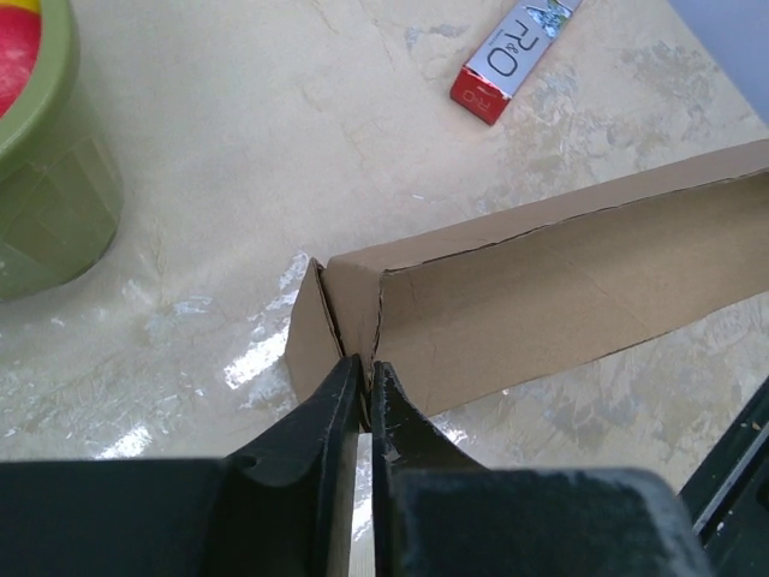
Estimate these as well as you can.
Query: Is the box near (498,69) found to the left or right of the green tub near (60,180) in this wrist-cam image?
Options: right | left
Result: right
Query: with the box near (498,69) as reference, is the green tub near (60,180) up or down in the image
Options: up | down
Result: down
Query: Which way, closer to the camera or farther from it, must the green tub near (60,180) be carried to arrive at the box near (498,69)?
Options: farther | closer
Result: farther
